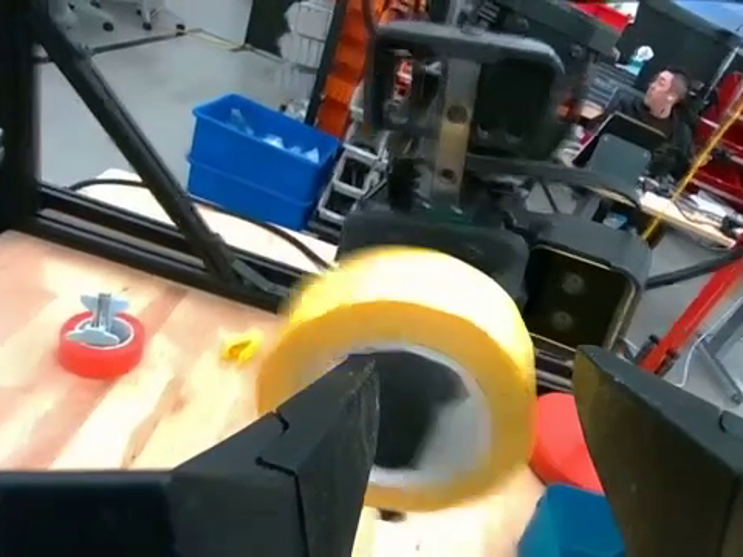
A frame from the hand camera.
Q1. Seen from the camera, does the yellow tape roll at [403, 299] have to move closer or farther to get over to the red tape roll at [93, 362]?
A1. farther

Q2. To back the gripper away from the yellow tape roll at [403, 299] along the image's horizontal axis, should it move left or right?
A2. right

Q3. Is the gripper situated to the left of the red tape roll at [93, 362]? True or false?
A3. False

